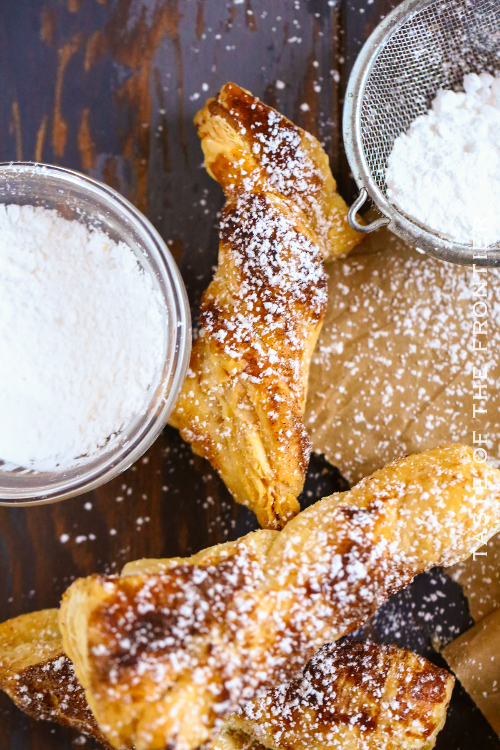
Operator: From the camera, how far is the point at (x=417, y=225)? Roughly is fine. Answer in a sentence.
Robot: It's roughly 11 inches from the lens.
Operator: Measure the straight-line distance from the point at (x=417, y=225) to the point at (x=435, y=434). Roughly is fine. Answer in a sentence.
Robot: It's about 3 inches.
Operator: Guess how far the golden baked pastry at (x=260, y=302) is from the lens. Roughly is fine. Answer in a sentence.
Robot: I'd estimate 10 inches.
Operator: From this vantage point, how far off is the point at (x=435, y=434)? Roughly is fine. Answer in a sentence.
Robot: Its depth is about 12 inches.
